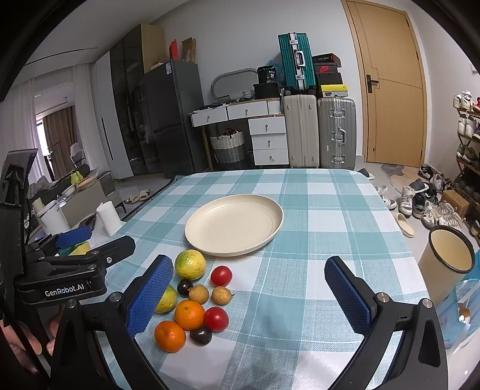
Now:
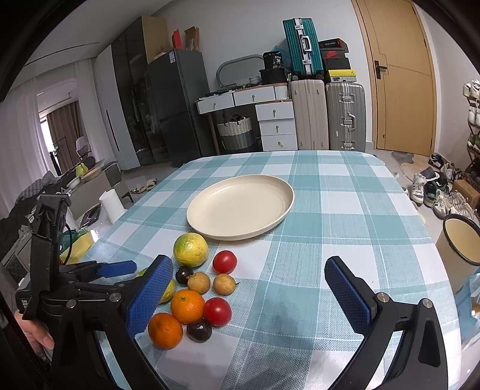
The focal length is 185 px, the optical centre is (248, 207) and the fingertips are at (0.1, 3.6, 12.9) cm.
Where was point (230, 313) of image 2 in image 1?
[227, 320]
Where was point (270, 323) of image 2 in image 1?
[262, 328]
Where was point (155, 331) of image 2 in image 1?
[162, 337]
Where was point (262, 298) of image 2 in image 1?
[255, 307]
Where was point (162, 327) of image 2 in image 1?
[168, 333]
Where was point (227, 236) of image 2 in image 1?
[223, 253]
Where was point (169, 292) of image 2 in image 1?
[172, 303]
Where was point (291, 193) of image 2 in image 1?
[280, 213]
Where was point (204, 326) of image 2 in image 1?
[205, 331]
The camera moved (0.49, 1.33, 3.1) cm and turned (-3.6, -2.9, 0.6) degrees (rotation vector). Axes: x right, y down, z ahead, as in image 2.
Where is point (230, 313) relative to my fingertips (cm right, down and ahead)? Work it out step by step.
Match in image 1: (227, 320)
Lens distortion: too large to triangulate
Depth by eye ≈ 16.3 cm
Right of the camera ≈ -1.8 cm
Down from the camera ≈ 10.6 cm
From the fingertips = (right, down, depth) - fingertips = (-1.8, 10.6, 16.3) - (0.1, 3.6, 12.9) = (-1.9, 7.0, 3.4) cm
If I closed now, would that point be between the fingertips? no
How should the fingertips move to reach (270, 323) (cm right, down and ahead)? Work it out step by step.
Match in image 1: (262, 328)
Lens distortion: too large to triangulate
Depth by eye ≈ 16.1 cm
Right of the camera ≈ 2.2 cm
Down from the camera ≈ 11.9 cm
From the fingertips = (right, down, depth) - fingertips = (2.2, 11.9, 16.1) - (0.1, 3.6, 12.9) = (2.1, 8.3, 3.2) cm
If I closed now, would that point be between the fingertips? no
